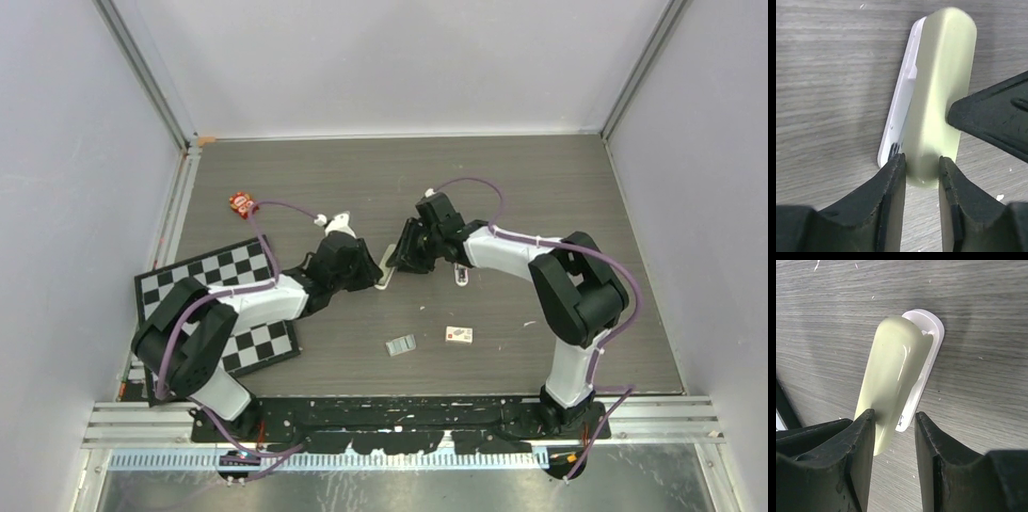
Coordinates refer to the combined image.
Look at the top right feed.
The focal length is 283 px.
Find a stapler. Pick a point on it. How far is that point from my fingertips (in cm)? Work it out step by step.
Where the fingertips would meet: at (920, 162), depth: about 14.9 cm
Stapler: at (940, 80), depth: about 15.2 cm
Forward = object depth - fingertip depth = 15.2 - 14.9 = 0.3 cm
Right of the fingertips: about 1.0 cm
Down from the fingertips: about -4.4 cm
Distance = sqrt(forward^2 + right^2 + down^2) = sqrt(0.3^2 + 1.0^2 + (-4.4)^2) = 4.5 cm
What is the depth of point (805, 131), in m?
0.159
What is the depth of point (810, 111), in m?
0.160
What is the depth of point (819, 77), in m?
0.161
